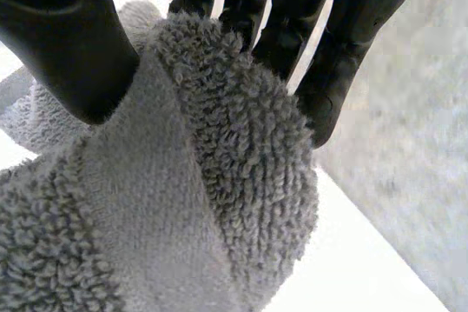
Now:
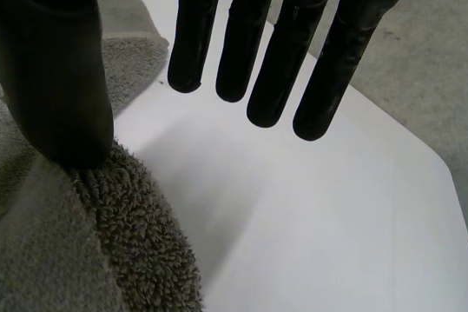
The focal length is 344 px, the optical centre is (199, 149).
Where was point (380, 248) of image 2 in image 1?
out of view
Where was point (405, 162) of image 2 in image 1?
out of view
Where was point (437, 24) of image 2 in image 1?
out of view
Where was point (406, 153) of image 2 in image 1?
out of view
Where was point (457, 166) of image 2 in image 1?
out of view
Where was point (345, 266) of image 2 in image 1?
out of view
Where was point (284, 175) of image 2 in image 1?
out of view
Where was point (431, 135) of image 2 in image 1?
out of view
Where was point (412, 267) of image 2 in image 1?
out of view
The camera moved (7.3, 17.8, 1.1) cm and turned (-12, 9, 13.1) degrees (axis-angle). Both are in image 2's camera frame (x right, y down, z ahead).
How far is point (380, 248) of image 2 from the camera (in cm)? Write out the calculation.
In image 1: out of view, so can't triangulate
Depth ~ 31.7 cm
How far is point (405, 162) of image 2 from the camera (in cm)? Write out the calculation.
In image 1: out of view, so can't triangulate
Depth ~ 50.9 cm
